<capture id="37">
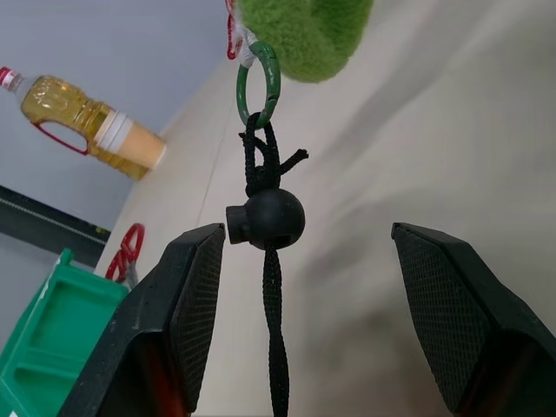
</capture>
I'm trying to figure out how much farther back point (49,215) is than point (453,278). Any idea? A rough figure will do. Around 76 centimetres.
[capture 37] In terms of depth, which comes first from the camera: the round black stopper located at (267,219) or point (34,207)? The round black stopper located at (267,219).
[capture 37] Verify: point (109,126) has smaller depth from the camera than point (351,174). Nope.
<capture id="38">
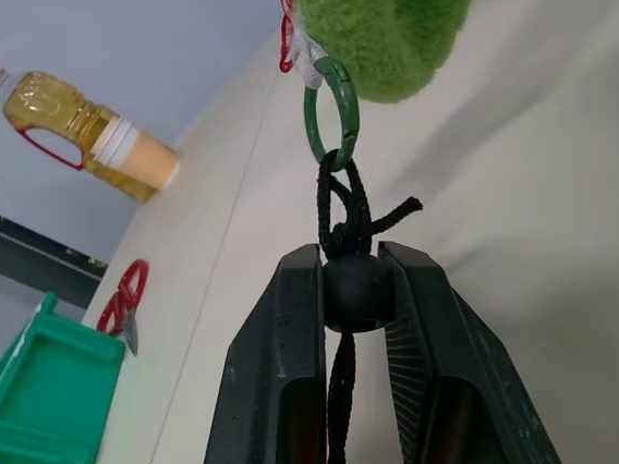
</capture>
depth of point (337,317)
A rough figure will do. Around 9 centimetres.
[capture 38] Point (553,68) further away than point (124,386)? Nope.
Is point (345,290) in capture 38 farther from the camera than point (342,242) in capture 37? Nope.
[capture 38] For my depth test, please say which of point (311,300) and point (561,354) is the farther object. Point (561,354).
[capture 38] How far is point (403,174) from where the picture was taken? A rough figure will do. Around 18 centimetres.
